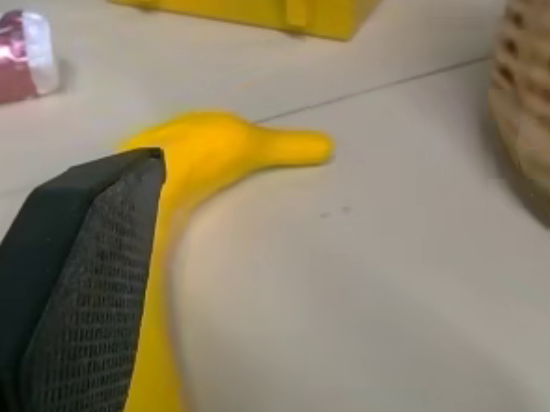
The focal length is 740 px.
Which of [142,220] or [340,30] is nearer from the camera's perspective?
[142,220]

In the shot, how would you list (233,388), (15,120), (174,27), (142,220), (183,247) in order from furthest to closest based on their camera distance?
(174,27) → (15,120) → (183,247) → (233,388) → (142,220)

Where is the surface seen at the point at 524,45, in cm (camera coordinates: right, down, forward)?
(7.9, -5.1, 22.5)

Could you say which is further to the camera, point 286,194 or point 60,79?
point 60,79

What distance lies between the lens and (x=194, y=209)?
0.253 metres

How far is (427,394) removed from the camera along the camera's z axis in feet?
0.612

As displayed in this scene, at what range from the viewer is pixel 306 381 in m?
0.192

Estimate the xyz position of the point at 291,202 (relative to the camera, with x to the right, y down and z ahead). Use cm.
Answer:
(0.6, -0.2, 25.5)

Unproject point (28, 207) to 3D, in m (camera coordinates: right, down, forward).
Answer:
(-0.025, 0.000, 0.078)

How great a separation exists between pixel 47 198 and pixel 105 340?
1.6cm

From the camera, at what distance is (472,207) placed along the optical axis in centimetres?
24.7

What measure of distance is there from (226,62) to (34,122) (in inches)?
3.60

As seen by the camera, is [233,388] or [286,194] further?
[286,194]

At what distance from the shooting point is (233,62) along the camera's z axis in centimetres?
34.2

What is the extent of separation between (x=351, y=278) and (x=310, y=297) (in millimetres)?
14

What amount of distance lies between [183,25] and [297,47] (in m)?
0.064

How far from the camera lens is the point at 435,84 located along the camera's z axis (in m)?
0.320

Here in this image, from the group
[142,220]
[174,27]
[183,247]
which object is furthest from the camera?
[174,27]

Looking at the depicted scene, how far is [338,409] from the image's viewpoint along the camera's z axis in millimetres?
185

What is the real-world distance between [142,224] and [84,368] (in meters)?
0.026

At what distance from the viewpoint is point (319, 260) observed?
230mm

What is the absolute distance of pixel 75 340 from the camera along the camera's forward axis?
2.83 inches

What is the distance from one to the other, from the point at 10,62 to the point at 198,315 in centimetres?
15.5
